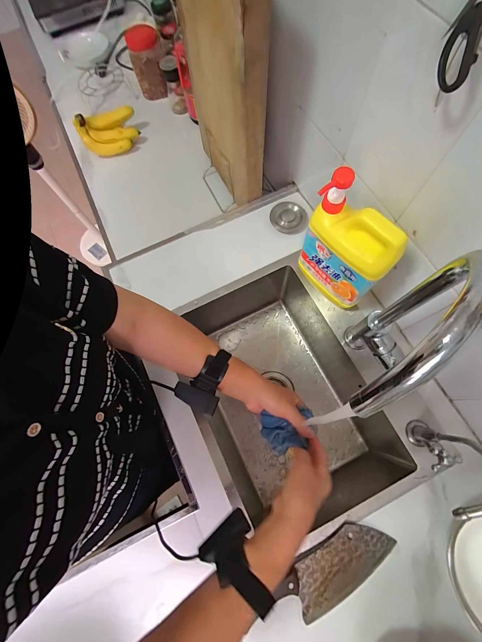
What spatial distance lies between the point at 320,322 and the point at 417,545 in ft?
1.370

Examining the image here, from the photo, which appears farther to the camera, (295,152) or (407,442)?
(295,152)

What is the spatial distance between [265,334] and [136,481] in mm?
455

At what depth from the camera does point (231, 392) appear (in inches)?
16.63

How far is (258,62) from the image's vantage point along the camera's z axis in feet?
1.295

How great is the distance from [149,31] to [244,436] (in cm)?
118.2

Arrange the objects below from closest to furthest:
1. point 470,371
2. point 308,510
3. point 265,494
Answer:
point 308,510, point 470,371, point 265,494

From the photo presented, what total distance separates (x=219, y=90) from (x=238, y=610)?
2.525 feet

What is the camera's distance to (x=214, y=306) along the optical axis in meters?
0.607

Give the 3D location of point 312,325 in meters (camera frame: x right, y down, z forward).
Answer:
(0.173, 0.010, 0.647)

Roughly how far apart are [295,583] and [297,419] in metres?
0.254

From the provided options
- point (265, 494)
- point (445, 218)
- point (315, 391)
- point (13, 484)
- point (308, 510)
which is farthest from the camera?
point (315, 391)

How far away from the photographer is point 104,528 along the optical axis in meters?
0.391

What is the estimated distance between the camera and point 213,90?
0.545 m

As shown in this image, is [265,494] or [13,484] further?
[265,494]

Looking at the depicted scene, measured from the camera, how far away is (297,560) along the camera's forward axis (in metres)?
0.430

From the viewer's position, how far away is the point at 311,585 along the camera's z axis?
42.4 cm

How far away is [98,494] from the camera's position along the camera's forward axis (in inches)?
10.82

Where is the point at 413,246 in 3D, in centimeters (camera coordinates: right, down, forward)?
(27.0, -11.7, 41.9)

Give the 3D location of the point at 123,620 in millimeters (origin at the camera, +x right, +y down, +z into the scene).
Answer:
(-182, 462, 411)

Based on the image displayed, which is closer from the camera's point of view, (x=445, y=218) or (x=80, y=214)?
(x=445, y=218)

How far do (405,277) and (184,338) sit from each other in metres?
0.395

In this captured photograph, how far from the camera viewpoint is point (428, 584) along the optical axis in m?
0.429
